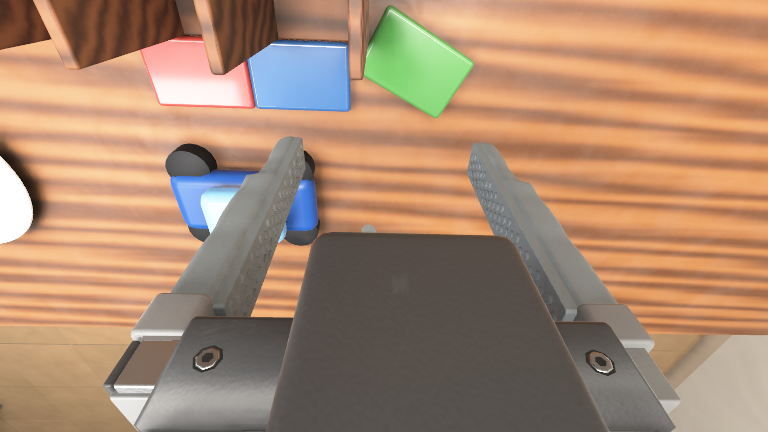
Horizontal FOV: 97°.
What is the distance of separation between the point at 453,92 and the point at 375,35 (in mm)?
85

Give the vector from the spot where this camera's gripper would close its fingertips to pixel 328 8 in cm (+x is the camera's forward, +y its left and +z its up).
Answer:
(10.9, 4.7, 13.9)

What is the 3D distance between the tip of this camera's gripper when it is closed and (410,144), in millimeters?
192

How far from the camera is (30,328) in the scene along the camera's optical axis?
1757mm

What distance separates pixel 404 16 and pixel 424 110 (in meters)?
0.080

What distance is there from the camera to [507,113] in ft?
1.093

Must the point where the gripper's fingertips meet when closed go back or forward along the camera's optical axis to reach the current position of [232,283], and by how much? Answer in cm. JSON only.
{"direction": "back", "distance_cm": 8.2}

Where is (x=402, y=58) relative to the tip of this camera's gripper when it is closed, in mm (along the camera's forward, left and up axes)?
(128, -14, 107)

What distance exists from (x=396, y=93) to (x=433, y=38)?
5.4cm

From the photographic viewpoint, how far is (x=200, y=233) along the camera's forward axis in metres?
0.388

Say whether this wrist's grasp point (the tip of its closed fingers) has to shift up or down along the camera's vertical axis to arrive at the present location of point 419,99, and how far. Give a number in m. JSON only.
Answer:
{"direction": "up", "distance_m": 0.079}

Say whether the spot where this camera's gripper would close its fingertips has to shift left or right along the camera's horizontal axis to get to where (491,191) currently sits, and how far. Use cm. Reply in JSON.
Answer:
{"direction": "right", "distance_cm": 4.1}

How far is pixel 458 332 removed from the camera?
0.123 feet

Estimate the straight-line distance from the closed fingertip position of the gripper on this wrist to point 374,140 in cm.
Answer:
18.8

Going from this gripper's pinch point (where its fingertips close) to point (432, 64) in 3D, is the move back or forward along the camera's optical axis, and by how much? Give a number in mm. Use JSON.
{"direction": "forward", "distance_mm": 131}

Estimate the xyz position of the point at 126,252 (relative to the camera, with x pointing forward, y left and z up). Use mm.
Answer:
(432, 329, -47)

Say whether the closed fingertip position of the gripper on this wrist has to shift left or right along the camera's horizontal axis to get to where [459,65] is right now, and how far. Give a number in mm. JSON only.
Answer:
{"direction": "right", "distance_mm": 65}

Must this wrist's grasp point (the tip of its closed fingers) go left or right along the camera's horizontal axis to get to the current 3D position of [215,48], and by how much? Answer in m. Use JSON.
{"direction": "left", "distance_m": 0.091}

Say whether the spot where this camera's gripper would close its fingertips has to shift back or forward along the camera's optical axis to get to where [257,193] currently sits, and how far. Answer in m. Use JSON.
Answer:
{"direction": "back", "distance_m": 0.049}

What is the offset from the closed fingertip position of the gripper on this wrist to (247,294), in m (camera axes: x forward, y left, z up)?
(-0.074, 0.039, -0.051)
